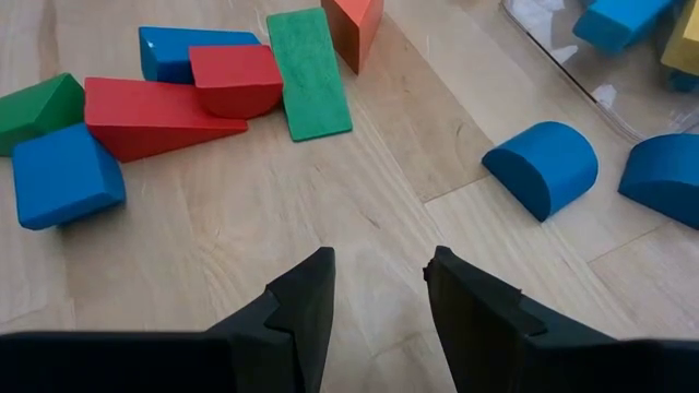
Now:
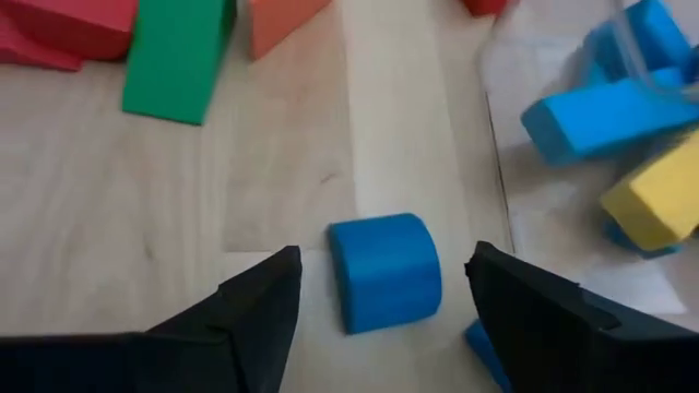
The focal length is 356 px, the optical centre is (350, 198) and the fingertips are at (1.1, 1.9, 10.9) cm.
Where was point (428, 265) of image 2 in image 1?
[582, 149]
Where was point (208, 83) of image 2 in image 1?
[345, 97]
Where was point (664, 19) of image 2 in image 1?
out of view
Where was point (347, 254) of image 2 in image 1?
[529, 160]
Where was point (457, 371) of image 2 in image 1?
[632, 216]
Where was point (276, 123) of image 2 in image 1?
[400, 109]
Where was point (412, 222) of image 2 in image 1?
[548, 124]
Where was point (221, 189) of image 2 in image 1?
[393, 164]
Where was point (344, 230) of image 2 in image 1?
[509, 144]
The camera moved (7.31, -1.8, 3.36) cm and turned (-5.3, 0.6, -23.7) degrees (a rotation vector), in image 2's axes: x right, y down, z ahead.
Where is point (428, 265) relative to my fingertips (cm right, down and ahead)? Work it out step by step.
Match in image 1: (582, 149)
Lens distortion: small
With the camera's turn undone = (582, 149) rotated by (5.3, -0.6, 23.7) degrees = (585, 214)
Parallax in x = 585 − 428 = 157 px
Pixels from centre = 585 − 350 = 235 px
Depth = (focal length × move right − pixels from centre × move ahead) / parallax = (356 × 7.31 − 235 × 3.36) / 157 = (2602.36 − 789.6) / 157 = 1812.76 / 157 = 11.5 cm
Right of the camera = (x − centre x) × depth / focal length = (428 − 350) × 11.5 / 356 = 2.5 cm
Down from the camera = (y − centre y) × depth / focal length = (265 − 198) × 11.5 / 356 = 2.2 cm
Offset = (right, down, depth) − fingertips = (2.5, 2.2, 11.5) − (1.1, 1.9, 10.9) = (1.4, 0.3, 0.6) cm
Between the fingers? yes
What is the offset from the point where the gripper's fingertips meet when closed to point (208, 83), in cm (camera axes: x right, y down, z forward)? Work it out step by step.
Match in image 1: (345, 97)
Lens distortion: small
With the camera's turn undone = (345, 97) rotated by (5.3, -0.6, 23.7) degrees = (390, 67)
Parallax in x = 390 − 208 = 182 px
Pixels from centre = 390 − 350 = 40 px
Depth = (focal length × move right − pixels from centre × move ahead) / parallax = (356 × 7.31 − 40 × 3.36) / 182 = (2602.36 − 134.4) / 182 = 2467.96 / 182 = 13.6 cm
Right of the camera = (x − centre x) × depth / focal length = (208 − 350) × 13.6 / 356 = -5.4 cm
Down from the camera = (y − centre y) × depth / focal length = (83 − 198) × 13.6 / 356 = -4.4 cm
Offset = (right, down, depth) − fingertips = (-5.4, -4.4, 13.6) − (1.1, 1.9, 10.9) = (-6.5, -6.3, 2.7) cm
Between the fingers? no
